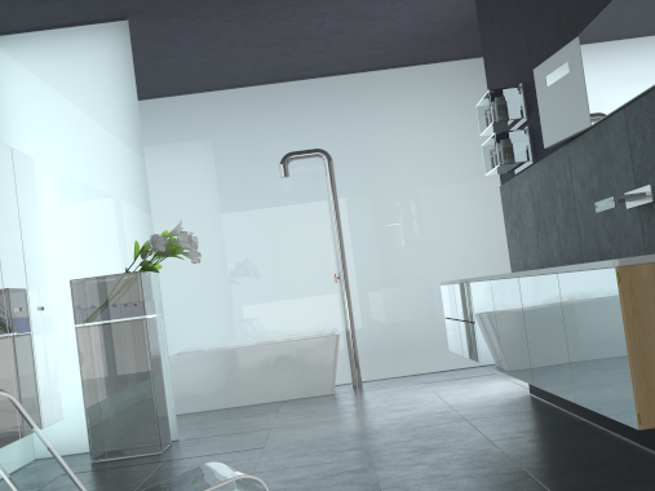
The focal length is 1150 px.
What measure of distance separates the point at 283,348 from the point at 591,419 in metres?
5.47

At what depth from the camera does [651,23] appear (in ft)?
17.2

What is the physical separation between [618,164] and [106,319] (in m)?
4.73

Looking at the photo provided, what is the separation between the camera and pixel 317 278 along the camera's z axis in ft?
45.9

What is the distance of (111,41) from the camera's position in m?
10.2

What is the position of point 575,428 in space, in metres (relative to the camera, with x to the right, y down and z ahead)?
(1.66, 1.22, 7.65)

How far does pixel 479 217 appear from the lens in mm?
14028

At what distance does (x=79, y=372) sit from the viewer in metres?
10.1

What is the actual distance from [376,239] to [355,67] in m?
2.10

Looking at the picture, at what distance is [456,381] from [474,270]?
6.75ft

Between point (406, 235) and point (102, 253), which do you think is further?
point (406, 235)

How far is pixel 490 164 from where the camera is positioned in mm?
9228

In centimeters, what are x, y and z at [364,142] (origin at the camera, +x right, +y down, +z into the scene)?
(46, -126, 1407)

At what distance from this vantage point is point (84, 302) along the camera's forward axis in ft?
30.7

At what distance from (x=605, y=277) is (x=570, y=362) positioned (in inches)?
32.9

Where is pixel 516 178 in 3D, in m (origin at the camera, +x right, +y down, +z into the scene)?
(1.54, -0.54, 9.30)

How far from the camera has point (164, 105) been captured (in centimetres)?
1408

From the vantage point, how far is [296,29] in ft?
37.7

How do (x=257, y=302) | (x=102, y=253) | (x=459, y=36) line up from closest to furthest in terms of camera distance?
(x=102, y=253) → (x=459, y=36) → (x=257, y=302)

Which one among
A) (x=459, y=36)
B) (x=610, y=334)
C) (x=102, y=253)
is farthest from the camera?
(x=459, y=36)

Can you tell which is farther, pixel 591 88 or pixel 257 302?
pixel 257 302

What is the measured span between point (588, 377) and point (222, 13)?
23.0 ft
